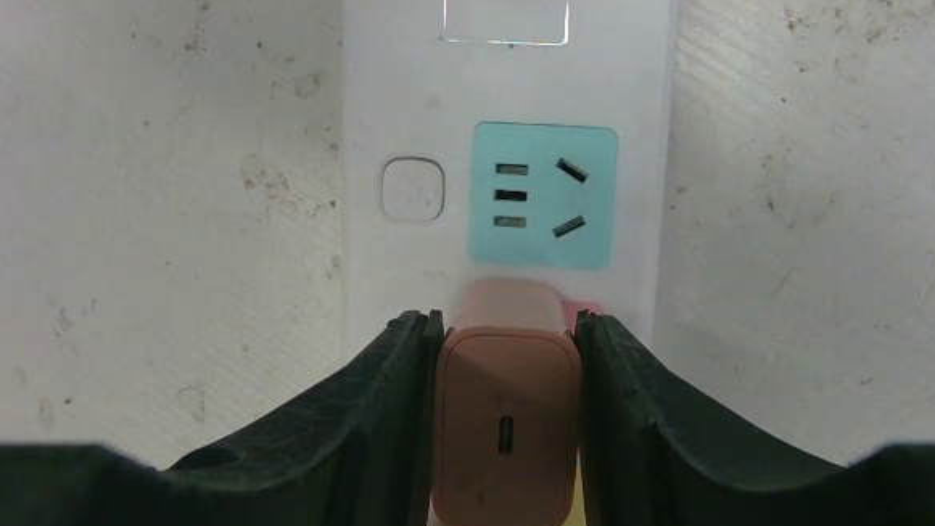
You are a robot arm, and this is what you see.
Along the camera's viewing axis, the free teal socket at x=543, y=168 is 16.7 cm out.
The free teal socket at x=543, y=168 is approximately 3.5 cm in width.
